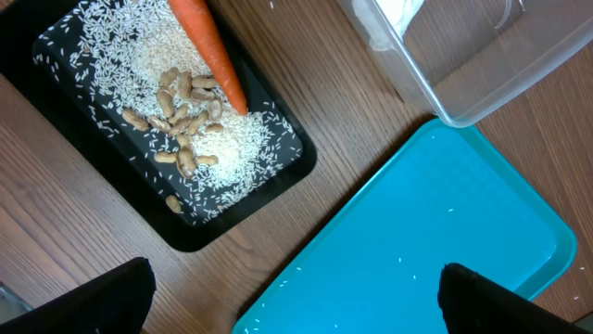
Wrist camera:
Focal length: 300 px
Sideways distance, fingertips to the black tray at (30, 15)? left: 24.4 centimeters
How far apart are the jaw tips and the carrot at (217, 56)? around 24.9 centimeters
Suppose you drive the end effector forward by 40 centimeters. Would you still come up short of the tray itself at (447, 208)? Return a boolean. false
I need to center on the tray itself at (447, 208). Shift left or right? right
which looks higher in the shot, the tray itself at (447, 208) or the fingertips the tray itself at (447, 208)
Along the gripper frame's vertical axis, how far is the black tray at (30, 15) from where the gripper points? up: 7.7 centimeters
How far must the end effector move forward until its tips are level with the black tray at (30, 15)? around 23.5 centimeters
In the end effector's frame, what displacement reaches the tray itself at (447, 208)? right: 19.2 centimeters; down: 14.2 centimeters; forward: 24.9 centimeters
